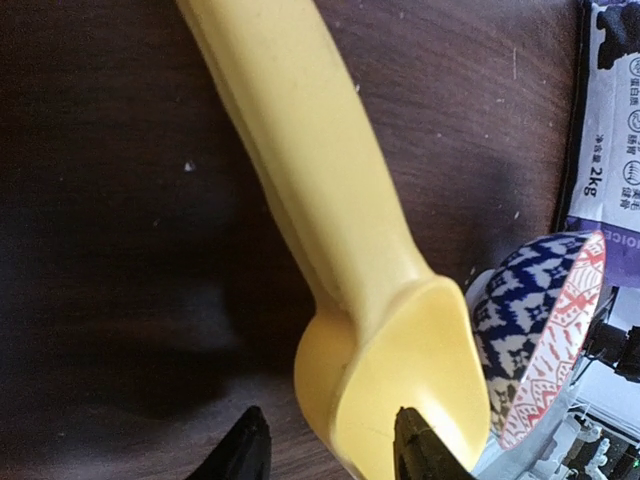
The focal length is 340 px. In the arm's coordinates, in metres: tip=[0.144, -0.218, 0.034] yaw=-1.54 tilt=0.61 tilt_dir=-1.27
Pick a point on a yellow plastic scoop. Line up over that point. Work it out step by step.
Yellow plastic scoop: at (347, 370)
Spot straight below the gripper: (289, 379)
Gap right in the image: about -0.004 m
Gap up in the image: about 0.030 m
Image right, in the arm's axes = (cos(yaw), sin(yaw)) = (cos(-1.54), sin(-1.54)) = (0.031, -1.000)
Image up, in the arm's axes = (-sin(yaw), cos(yaw)) = (1.000, 0.031)
Move = gap right * image right + gap up * image up = -0.004 * (0.031, -1.000) + 0.030 * (1.000, 0.031) = (0.030, 0.005) m
New position = tip + move = (0.144, -0.218) + (0.030, 0.005) = (0.174, -0.213) m
Length of the move = sqrt(0.030^2 + 0.005^2) = 0.030 m
Lined up before moving (within 0.02 m)? 0.030 >= 0.02, so no
